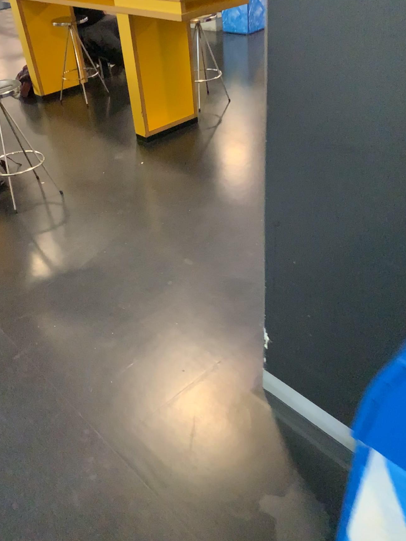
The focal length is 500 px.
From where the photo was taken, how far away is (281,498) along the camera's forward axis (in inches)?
52.0

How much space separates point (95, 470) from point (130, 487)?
121 millimetres

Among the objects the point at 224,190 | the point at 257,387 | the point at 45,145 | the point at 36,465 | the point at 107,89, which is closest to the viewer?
the point at 36,465

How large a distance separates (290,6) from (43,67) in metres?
3.63

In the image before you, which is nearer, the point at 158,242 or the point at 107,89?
the point at 158,242

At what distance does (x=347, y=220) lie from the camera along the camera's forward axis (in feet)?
3.44

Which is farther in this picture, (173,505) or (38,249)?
(38,249)

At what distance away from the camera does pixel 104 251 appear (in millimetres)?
2322

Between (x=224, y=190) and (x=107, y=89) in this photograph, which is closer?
(x=224, y=190)

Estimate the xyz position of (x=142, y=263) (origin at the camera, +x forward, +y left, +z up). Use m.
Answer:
(2.22, 0.27, 0.03)

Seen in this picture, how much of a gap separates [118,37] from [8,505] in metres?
2.53

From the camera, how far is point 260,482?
1.36 meters

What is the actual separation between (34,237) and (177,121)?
4.89ft

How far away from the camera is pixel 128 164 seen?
3047 mm

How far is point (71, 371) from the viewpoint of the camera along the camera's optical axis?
1734mm

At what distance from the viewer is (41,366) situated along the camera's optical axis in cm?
176

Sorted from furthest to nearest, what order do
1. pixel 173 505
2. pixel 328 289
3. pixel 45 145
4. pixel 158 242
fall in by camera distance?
pixel 45 145, pixel 158 242, pixel 173 505, pixel 328 289

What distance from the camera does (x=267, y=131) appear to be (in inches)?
43.2

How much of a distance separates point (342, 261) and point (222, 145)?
2199 millimetres

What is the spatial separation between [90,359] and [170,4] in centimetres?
188

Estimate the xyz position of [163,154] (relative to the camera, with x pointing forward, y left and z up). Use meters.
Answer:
(3.11, 0.25, 0.72)

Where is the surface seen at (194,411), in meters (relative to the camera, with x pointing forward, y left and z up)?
(1.56, 0.03, -0.44)

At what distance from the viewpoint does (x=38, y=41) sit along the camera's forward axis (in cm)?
394
